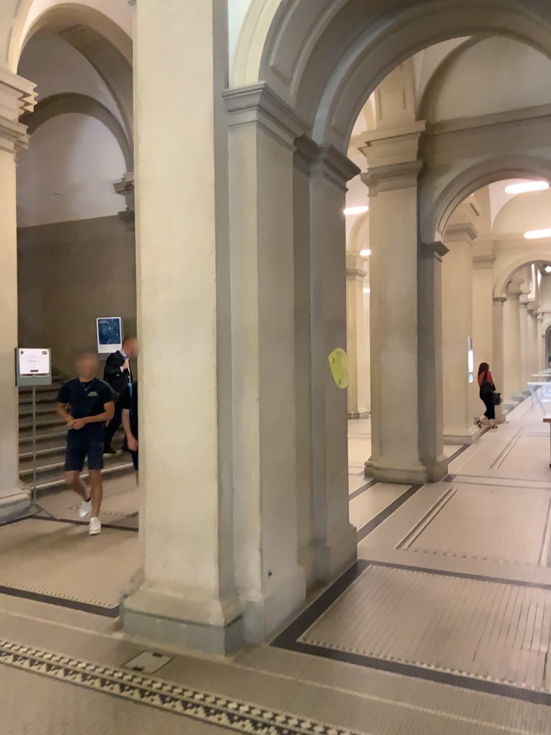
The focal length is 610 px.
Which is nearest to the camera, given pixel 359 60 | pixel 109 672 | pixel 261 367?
pixel 109 672

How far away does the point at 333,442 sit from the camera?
4691 millimetres

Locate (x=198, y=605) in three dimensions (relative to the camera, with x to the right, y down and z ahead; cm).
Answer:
(-44, 142, 351)

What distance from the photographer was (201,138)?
3.52 m

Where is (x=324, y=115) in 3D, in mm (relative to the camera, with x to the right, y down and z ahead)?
(368, -1802, 4492)

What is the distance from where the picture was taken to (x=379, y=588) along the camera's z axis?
14.2ft

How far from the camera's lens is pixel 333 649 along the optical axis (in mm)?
3422

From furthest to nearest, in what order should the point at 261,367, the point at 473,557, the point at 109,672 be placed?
the point at 473,557 → the point at 261,367 → the point at 109,672

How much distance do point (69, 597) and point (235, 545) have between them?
4.70 ft

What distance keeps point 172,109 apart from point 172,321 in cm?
126

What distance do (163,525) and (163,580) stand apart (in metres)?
0.33

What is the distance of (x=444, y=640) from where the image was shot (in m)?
3.50

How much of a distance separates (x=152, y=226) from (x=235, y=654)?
2510mm

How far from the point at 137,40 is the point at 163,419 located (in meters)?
2.31

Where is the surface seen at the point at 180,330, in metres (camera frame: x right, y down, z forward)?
(-0.55, -0.17, 3.58)

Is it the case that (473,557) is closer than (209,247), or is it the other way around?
(209,247)

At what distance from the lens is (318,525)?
4.57m

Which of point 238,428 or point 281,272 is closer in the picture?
point 238,428

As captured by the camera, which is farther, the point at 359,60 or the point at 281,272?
the point at 359,60

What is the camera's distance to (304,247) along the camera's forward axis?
4.34m

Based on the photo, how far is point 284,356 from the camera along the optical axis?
12.8 feet

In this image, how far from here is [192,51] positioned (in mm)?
3539

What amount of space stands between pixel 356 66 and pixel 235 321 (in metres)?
2.31
